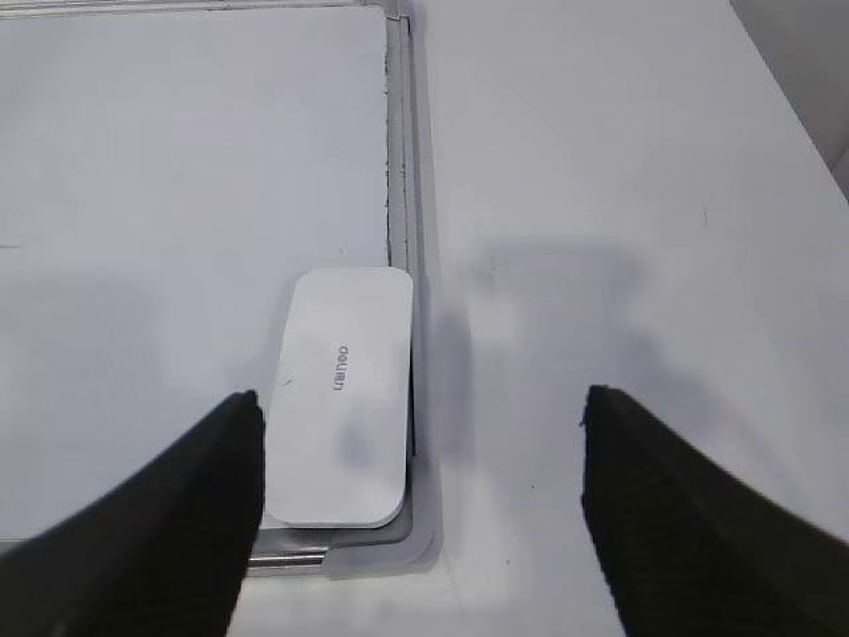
How far past the fingertips, in the pointing direction, is the eraser?
134 mm
What's the sideways correction so the jaws line up with the eraser?
left by 33 mm
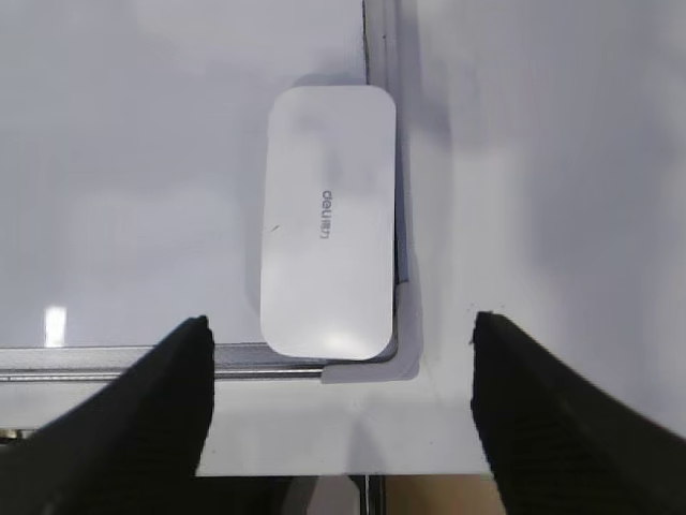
How far past the fingertips, in the pointing direction, is the eraser @ (327, 220)?
120 mm
What's the sideways correction so the jaws line up with the eraser @ (327, 220)?
left by 4 mm
